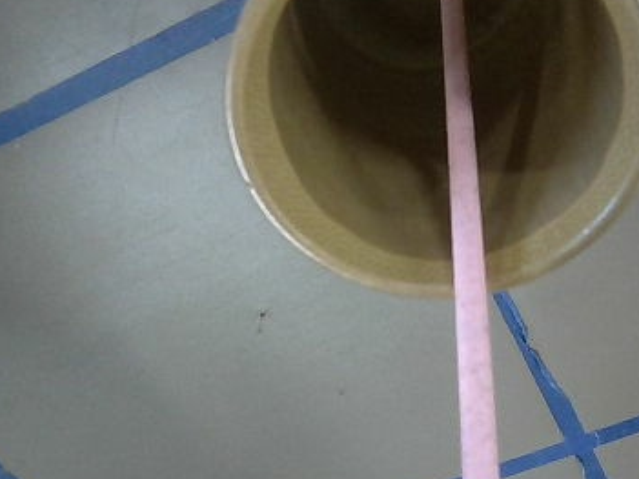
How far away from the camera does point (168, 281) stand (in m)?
0.339

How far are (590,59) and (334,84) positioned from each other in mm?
88

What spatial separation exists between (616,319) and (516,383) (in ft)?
0.172

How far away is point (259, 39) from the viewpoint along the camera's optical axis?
0.152 meters

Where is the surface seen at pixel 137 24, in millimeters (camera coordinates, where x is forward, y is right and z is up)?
(284, -58, 70)

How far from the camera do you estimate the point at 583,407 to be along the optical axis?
1.193 feet

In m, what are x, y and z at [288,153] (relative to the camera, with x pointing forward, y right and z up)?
(0.173, -0.006, 0.017)

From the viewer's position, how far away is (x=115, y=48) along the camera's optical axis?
289 mm

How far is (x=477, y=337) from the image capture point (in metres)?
0.163

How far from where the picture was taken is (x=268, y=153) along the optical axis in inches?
6.58

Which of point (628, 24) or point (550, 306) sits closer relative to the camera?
point (628, 24)

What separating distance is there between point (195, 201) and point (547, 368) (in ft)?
0.533

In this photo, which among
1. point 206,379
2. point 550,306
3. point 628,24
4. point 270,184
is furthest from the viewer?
point 206,379

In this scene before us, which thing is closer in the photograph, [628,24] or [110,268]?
[628,24]

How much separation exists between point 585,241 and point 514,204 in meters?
0.024

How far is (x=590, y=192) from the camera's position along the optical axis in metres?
0.161

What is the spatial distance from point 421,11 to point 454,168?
10.0cm

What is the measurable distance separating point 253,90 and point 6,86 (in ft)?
0.559

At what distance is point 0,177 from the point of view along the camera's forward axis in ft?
1.044

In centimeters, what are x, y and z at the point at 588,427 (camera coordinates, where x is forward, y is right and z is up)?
(37.0, 12.2, -8.6)

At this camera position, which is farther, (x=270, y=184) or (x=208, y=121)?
(x=208, y=121)

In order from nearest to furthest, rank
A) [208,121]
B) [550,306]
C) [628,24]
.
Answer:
[628,24], [208,121], [550,306]

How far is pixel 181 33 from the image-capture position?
28.5cm
